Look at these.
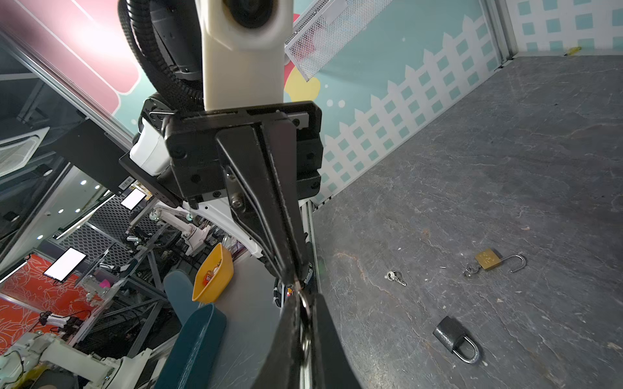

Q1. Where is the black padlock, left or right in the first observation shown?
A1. right

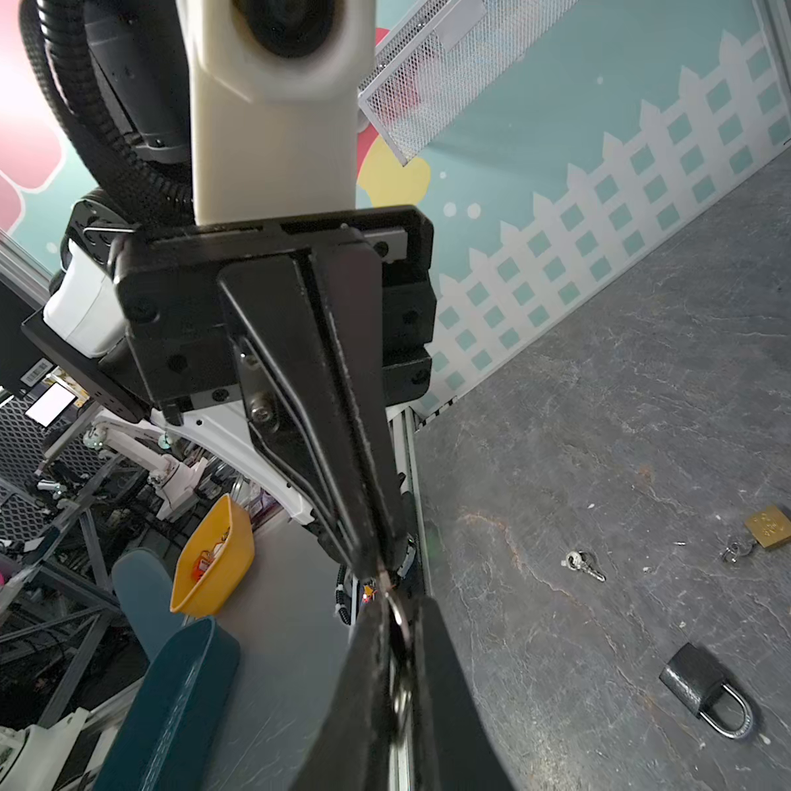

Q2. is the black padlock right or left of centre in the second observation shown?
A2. right

